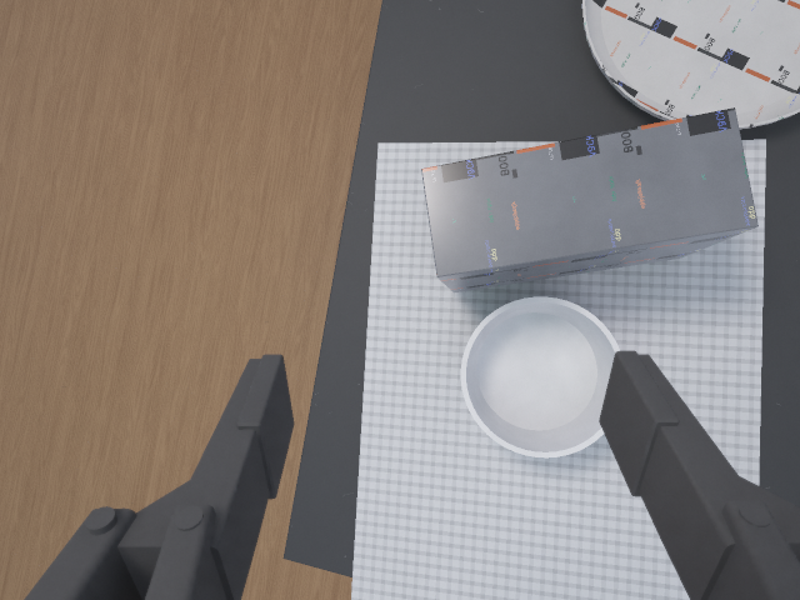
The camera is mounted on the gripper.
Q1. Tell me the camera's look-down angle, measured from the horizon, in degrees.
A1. 79

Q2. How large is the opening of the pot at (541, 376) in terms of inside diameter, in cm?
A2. 13

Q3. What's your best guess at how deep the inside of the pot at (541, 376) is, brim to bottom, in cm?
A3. 6

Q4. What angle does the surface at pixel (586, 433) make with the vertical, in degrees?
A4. 5

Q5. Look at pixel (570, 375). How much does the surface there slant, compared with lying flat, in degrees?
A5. 0

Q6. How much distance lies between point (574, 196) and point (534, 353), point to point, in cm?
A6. 19

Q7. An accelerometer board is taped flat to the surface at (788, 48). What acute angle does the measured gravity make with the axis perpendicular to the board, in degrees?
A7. 0

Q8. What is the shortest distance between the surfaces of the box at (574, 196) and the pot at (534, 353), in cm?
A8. 2

